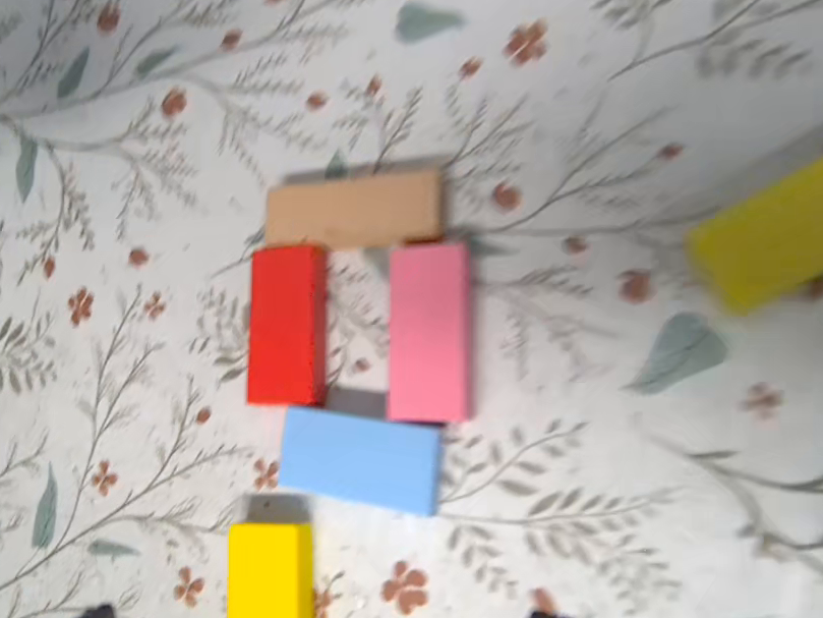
**Which way should the gripper drift, left or right, to steer clear of the red block @ x=287, y=325?**
right

**Excluding the object nearer the right edge of the view, which one remains, the red block @ x=287, y=325 or the pink block @ x=429, y=333?**
the red block

